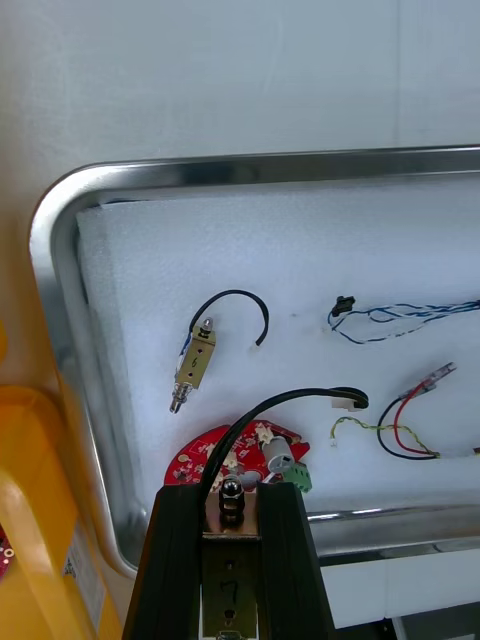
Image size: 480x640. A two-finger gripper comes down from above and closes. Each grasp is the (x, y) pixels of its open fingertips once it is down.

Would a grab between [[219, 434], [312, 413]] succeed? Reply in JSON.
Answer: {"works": false, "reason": "slips"}

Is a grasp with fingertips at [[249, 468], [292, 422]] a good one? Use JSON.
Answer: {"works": true}

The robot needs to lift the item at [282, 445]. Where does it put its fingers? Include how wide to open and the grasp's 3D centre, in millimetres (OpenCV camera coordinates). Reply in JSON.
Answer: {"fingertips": [[255, 460], [294, 433]], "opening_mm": 30, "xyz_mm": [27, 82, 235]}

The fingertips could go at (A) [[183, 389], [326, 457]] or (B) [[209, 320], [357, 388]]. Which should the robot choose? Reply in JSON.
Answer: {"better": "A", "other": "misses"}

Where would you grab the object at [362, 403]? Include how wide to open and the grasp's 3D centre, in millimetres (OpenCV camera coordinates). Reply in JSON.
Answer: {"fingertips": [[293, 420], [328, 353]], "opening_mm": 47, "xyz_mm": [47, 45, 230]}

